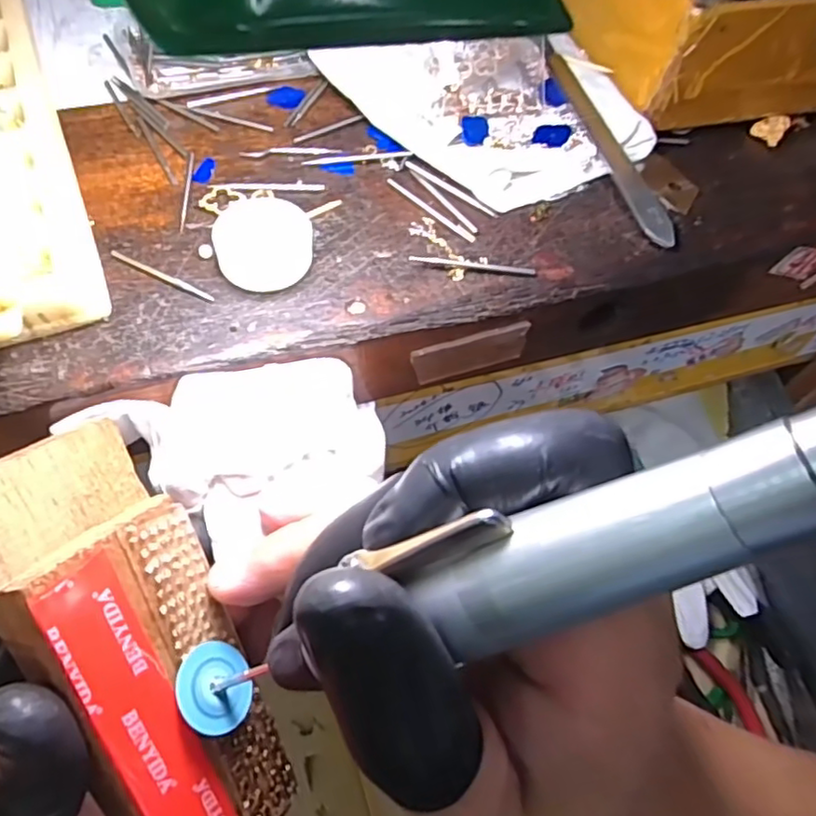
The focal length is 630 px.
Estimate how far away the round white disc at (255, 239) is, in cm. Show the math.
Endpoints: (211, 243), (313, 243)
Physical span ≈ 3.5 cm
Span in the image = 313 - 211 = 102 px
Distance = focal length * physical span / span in the image = 630 * 3.5 / 102 = 21.6 cm
